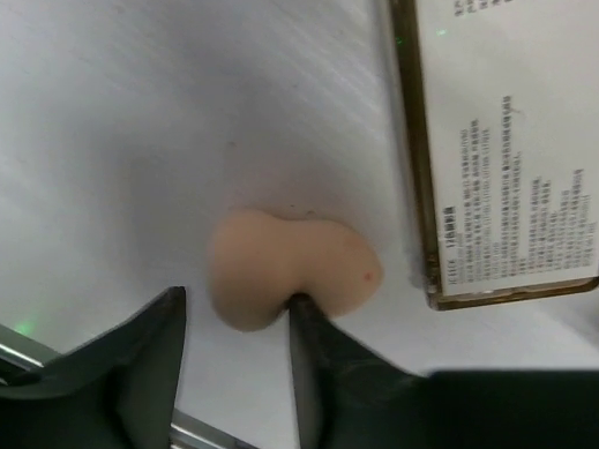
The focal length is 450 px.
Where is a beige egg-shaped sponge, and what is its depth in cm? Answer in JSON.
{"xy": [267, 259], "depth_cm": 13.8}
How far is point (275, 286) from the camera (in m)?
0.139
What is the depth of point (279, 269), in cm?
13.7
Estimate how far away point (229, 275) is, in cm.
14.2
